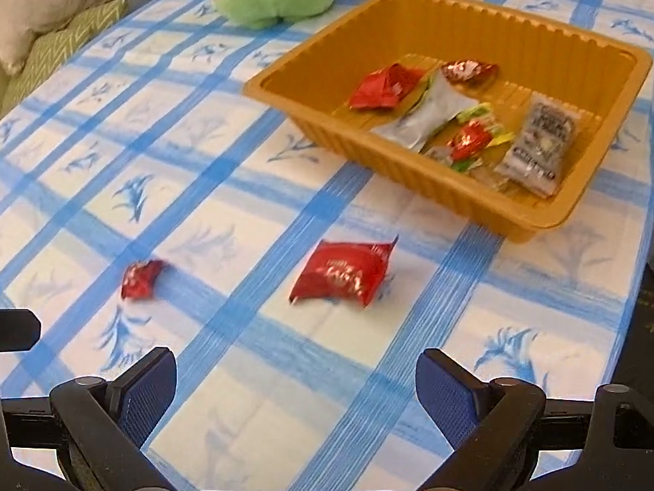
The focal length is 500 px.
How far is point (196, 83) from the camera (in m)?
0.561
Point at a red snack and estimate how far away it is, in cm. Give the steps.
Location: (350, 271)
Endpoints: (341, 297), (344, 242)
Apparent span = sqrt((344 - 341)**2 + (297 - 242)**2) = 55 px
True span ~ 3.4 cm
Depth = focal length * true span / apparent span = 500 * 3.4 / 55 = 30.9 cm
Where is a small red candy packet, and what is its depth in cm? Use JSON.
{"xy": [384, 88], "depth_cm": 41.5}
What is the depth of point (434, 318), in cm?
29.2
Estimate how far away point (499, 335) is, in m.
0.272
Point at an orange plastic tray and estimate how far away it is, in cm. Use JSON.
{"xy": [413, 28], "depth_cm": 46.0}
